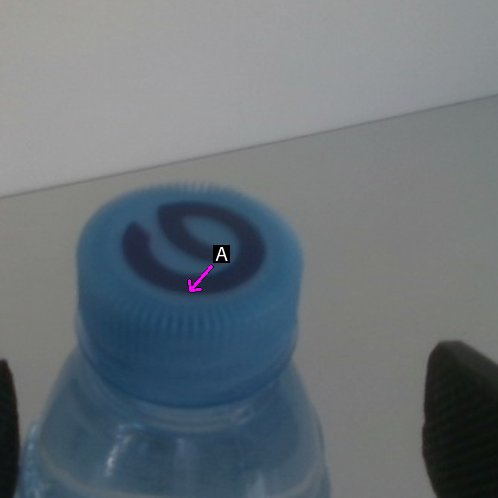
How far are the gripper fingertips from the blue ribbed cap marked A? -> Approximately 8.1 in.
